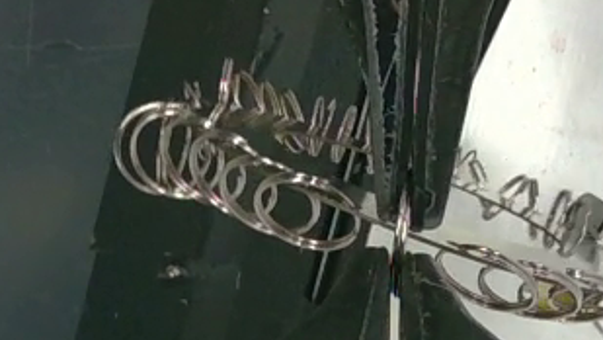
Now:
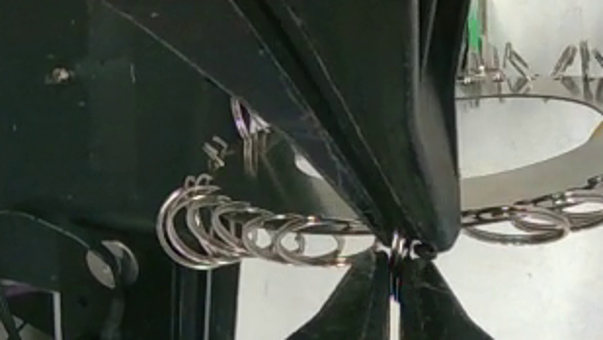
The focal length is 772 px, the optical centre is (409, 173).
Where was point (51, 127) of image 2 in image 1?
[150, 320]
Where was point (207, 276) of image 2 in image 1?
out of view
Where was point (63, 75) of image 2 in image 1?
[175, 272]
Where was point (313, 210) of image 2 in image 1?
out of view
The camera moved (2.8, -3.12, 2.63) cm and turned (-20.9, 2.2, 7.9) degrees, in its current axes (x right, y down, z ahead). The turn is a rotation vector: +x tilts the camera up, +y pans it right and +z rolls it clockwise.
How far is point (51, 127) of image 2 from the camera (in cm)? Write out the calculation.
Match in image 1: (150, 320)
Lens distortion: small
With the camera's turn undone = (150, 320) rotated by (20.9, -2.2, -7.9) degrees = (123, 73)
Shift in x = 123 - 51 = 72 px
Pixels from centre = 123 - 409 = -286 px
Depth = (focal length · move right - pixels from centre · move ahead) / shift = (772 · 2.8 - (-286) · 2.63) / 72 = (2161.6 - (-752.18)) / 72 = 2913.78 / 72 = 40.5 cm
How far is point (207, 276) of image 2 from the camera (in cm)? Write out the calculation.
Match in image 1: out of view, so can't triangulate
Depth by eye ≈ 42.7 cm
